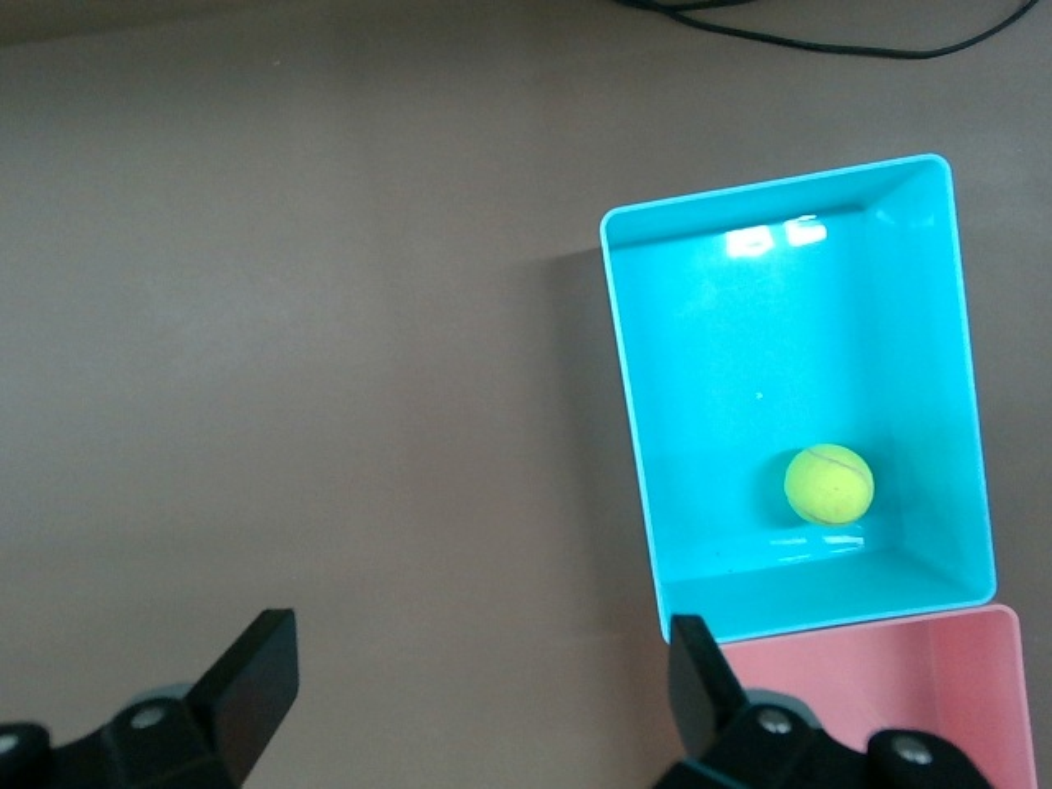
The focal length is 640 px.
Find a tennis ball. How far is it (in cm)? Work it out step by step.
Location: (827, 477)
Endpoints: (829, 444), (829, 525)
Span in pixels = 525 - 444 = 81 px
Real span: about 6.4 cm
Depth = focal length * real span / span in pixels = 640 * 6.4 / 81 = 50.6 cm
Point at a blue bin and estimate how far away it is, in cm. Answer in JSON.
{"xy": [791, 319], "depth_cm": 54.0}
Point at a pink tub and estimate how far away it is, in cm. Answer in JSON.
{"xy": [941, 673], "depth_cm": 54.7}
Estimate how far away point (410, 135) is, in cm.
53.6
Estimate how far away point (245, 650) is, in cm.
12.8
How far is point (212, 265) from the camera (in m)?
0.551
